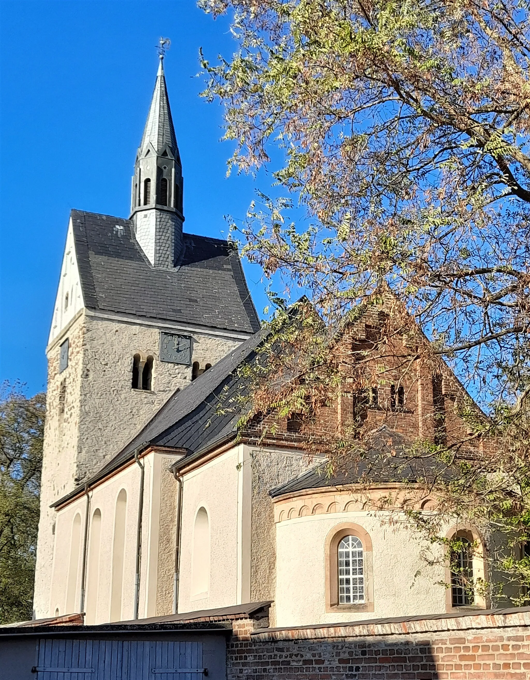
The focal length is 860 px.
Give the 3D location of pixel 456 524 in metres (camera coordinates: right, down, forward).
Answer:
(3.23, 3.12, 14.60)

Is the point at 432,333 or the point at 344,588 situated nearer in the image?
the point at 432,333

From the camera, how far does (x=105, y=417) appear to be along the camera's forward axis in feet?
87.6

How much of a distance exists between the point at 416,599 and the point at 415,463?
248 centimetres

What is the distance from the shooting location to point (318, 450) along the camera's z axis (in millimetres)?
12180

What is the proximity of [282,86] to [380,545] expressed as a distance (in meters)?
8.37

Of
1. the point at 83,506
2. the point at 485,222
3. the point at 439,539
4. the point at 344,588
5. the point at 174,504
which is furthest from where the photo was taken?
the point at 83,506

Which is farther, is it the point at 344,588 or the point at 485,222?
the point at 344,588

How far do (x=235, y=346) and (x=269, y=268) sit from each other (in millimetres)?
19111

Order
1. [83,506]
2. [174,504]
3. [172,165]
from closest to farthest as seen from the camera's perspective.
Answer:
[174,504] < [83,506] < [172,165]

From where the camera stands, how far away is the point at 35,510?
36.8m

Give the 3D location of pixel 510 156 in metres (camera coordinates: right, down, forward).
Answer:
(2.84, -2.12, 9.97)

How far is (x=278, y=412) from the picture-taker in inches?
508

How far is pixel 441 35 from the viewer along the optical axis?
10203mm

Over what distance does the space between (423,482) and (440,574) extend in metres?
3.86

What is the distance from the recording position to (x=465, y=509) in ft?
38.0

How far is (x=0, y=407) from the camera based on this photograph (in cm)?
3862

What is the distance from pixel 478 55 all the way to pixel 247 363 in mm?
10612

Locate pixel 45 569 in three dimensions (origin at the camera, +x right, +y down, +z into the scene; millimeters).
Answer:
(-7071, 7388, 27859)

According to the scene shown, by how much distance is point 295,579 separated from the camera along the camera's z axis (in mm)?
15680

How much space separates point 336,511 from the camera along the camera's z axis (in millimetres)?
15461

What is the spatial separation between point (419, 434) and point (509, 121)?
7.41 meters

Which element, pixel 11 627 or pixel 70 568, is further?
pixel 70 568
